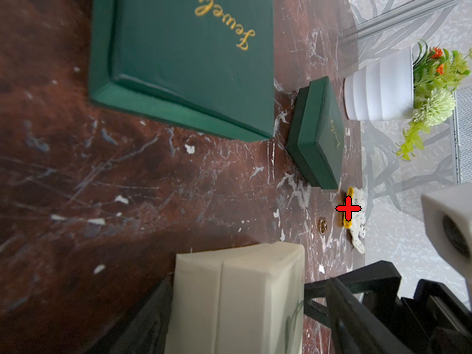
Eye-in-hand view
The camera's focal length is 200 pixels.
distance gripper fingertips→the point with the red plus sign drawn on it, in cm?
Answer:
Approximately 36 cm
